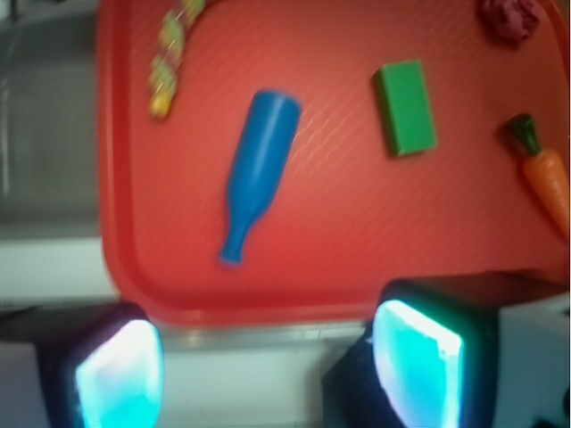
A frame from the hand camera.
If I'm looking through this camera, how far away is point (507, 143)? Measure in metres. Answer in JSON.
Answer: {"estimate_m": 0.214}
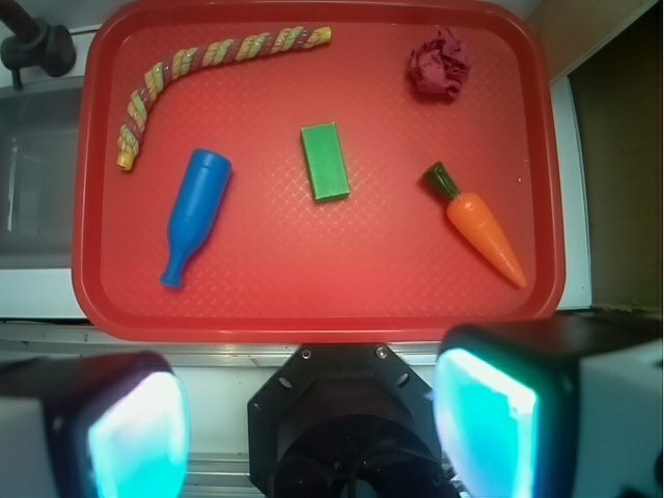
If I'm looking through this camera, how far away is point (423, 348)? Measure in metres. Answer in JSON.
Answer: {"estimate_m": 0.280}
